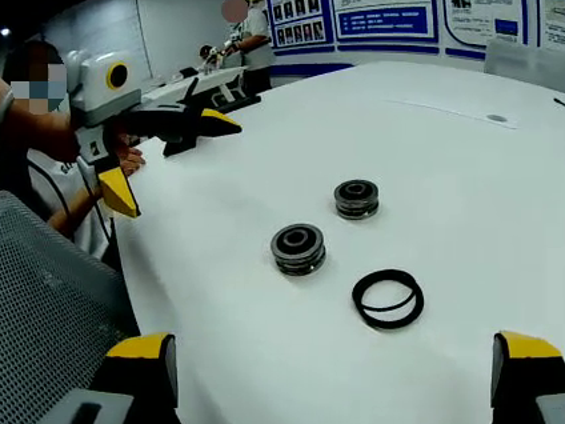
- less depth (point (491, 347) vs point (152, 314)): point (491, 347)
- less depth (point (297, 44) vs point (424, 352)): point (424, 352)
- less depth (point (441, 191) vs point (533, 304)): point (533, 304)
- point (435, 310) depth (from camera): 6.1 inches
